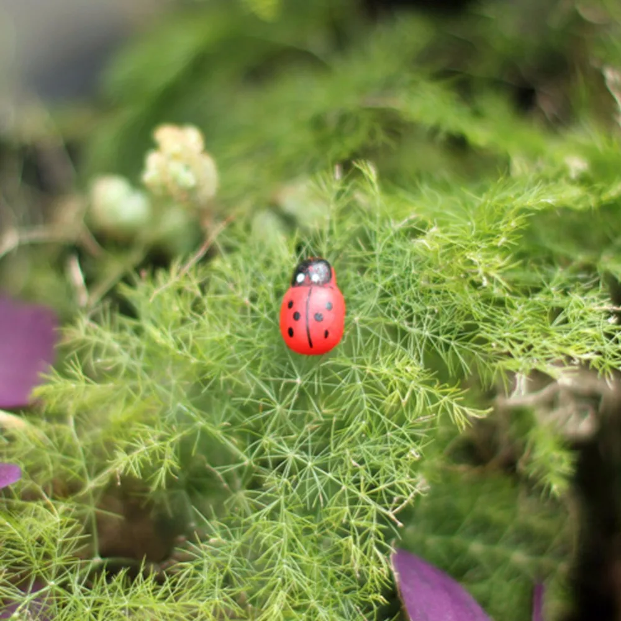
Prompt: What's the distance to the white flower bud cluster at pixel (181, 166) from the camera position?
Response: 141 mm

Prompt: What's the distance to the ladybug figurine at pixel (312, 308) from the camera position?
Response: 120 mm

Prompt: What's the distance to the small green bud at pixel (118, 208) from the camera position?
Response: 157 mm

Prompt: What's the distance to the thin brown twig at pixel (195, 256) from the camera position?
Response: 139 mm

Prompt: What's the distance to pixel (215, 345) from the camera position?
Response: 129 mm

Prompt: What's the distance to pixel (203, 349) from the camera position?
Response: 129 mm

